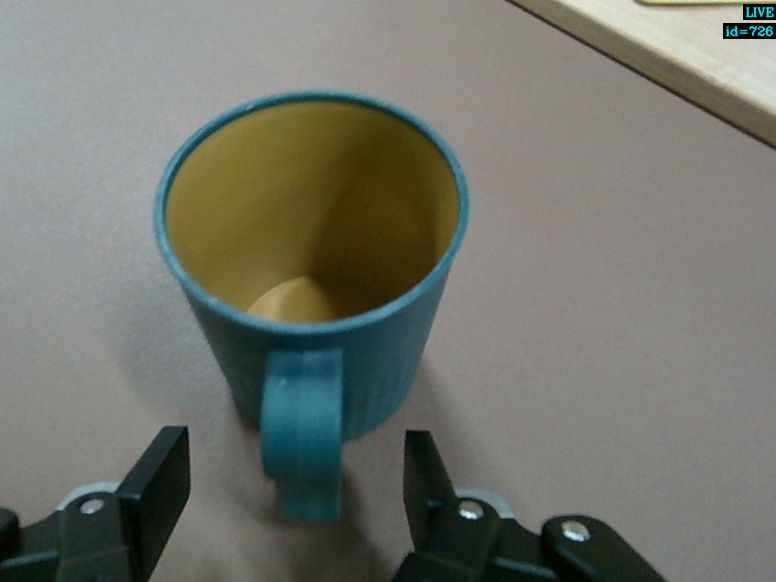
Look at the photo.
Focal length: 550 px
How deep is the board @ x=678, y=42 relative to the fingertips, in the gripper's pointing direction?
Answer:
Approx. 16.9 cm.
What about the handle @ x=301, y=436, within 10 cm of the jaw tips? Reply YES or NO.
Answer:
YES.
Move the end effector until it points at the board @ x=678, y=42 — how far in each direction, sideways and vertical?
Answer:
Right by 21.4 cm; up by 17.9 cm.
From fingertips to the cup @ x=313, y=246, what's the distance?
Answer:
Approx. 9.0 cm.
